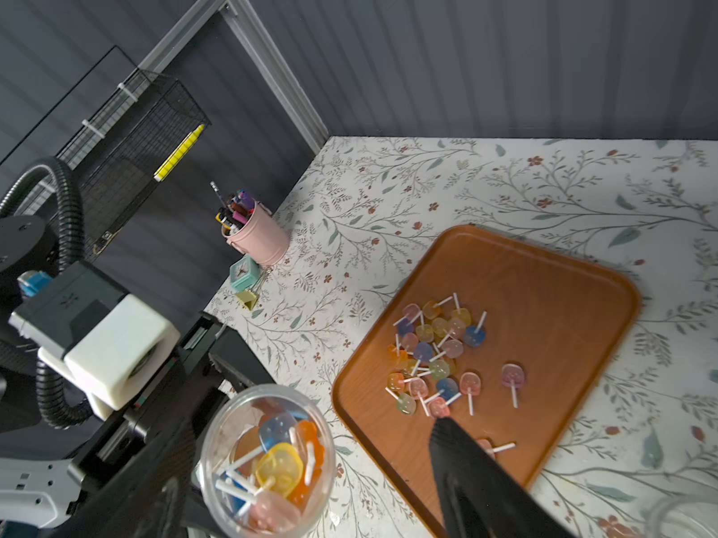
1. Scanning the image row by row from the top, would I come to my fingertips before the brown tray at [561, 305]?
no
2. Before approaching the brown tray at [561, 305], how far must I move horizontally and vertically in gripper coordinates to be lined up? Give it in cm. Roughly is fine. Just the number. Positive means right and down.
26, 9
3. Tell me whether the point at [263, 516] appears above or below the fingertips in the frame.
below
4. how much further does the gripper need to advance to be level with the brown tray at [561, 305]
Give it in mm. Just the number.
209
